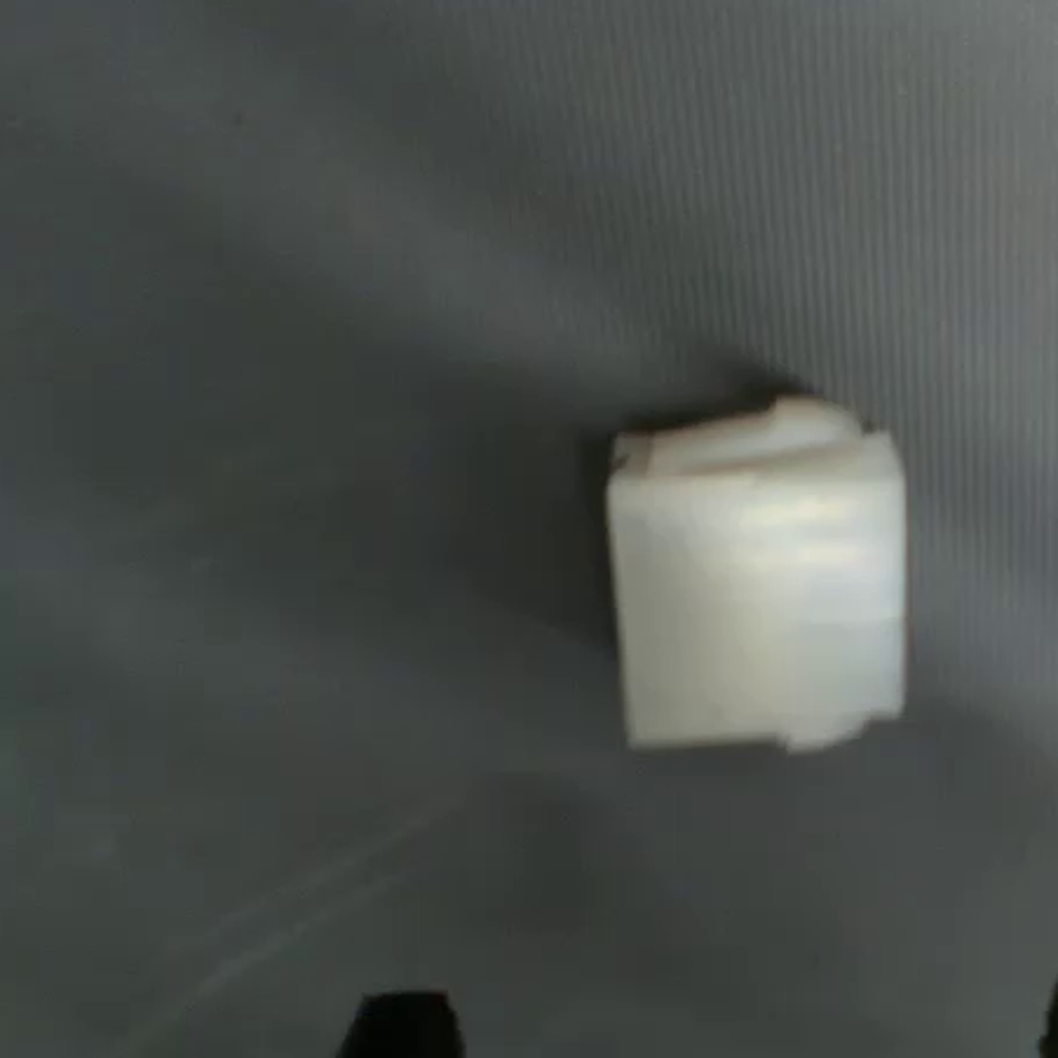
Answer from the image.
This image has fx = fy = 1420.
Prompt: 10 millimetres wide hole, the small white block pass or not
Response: No

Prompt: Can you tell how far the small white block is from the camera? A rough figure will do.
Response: 119 millimetres

